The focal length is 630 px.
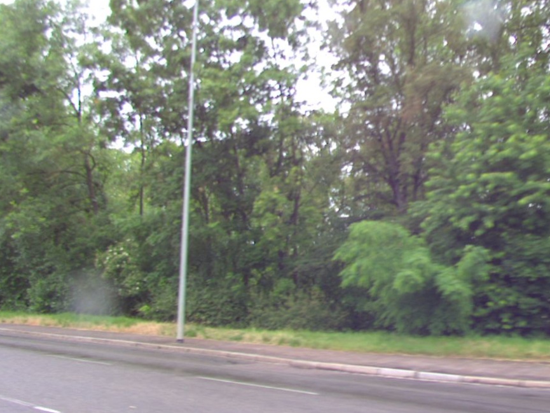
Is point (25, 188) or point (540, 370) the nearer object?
point (540, 370)

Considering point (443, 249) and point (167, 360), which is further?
point (443, 249)

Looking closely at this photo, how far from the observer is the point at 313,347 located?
16830mm

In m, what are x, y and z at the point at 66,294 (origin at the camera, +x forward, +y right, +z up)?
(32.48, -9.82, -4.21)

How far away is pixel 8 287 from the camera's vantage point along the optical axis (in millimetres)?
37459

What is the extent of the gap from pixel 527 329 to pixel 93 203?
22.6 meters

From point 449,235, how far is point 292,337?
640 cm

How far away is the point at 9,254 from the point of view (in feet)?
123

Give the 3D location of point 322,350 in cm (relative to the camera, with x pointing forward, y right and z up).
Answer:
(1607, 120, -359)

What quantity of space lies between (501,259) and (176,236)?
12221mm

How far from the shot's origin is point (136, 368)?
1282cm

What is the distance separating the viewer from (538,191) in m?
14.8

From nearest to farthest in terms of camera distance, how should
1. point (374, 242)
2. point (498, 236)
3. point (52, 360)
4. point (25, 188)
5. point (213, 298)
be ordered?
point (52, 360) < point (374, 242) < point (498, 236) < point (213, 298) < point (25, 188)

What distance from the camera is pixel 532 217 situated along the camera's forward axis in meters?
15.3

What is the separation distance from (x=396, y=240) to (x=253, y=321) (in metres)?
9.68

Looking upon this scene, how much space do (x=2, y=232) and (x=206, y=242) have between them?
10954 mm

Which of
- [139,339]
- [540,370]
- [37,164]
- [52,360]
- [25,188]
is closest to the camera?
[540,370]

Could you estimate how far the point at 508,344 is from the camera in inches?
561

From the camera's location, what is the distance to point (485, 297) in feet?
54.8

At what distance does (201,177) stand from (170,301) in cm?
556

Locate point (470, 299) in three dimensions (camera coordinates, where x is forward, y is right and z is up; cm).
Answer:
(1477, 471, -217)

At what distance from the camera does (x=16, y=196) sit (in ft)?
103

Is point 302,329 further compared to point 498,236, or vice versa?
point 302,329
